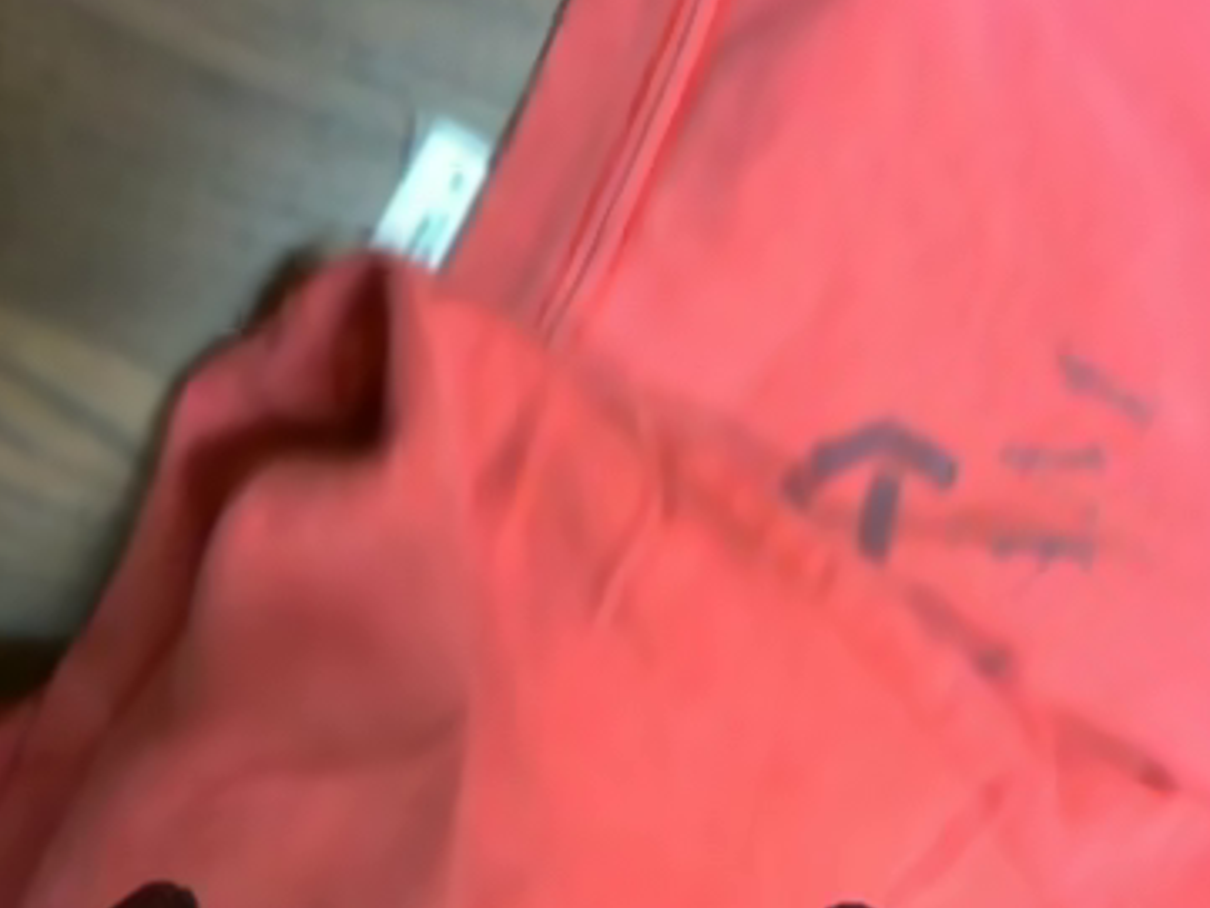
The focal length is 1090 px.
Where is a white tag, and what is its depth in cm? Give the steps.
Position in the image: (437, 185)
Edge pixels: (402, 257), (464, 128)
Size in the image = √((464 − 402)² + (257 − 128)²) = 143 px
Physical size ≈ 2.1 cm
Depth = focal length × physical size ÷ size in the image = 1090 × 2.1 ÷ 143 = 16.0 cm
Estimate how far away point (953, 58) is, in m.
0.180
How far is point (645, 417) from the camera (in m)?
0.178
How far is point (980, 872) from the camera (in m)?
0.219
